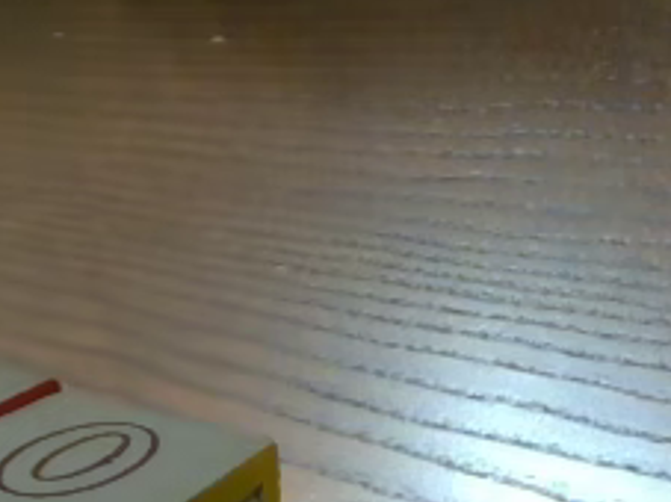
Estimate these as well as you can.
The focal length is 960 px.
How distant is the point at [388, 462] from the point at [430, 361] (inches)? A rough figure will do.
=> 1
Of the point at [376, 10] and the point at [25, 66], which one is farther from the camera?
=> point at [25, 66]
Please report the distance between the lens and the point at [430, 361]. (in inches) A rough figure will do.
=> 9
